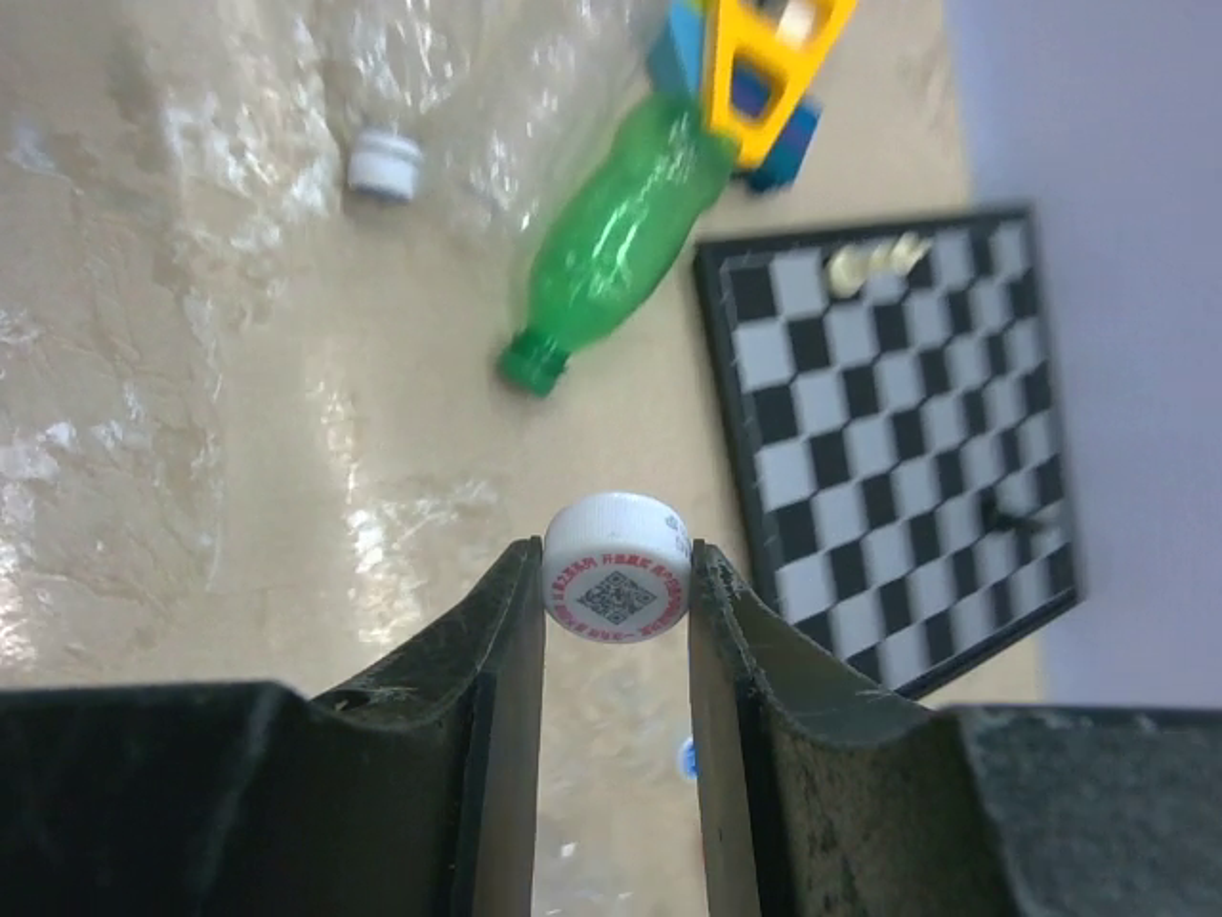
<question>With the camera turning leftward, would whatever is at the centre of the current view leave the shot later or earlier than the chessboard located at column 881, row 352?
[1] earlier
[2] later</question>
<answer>[2] later</answer>
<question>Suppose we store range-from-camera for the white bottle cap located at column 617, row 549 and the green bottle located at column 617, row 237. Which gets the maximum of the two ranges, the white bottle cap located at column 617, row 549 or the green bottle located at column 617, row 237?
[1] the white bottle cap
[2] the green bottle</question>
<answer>[2] the green bottle</answer>
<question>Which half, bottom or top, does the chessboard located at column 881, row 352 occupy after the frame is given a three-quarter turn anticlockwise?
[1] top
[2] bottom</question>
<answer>[2] bottom</answer>
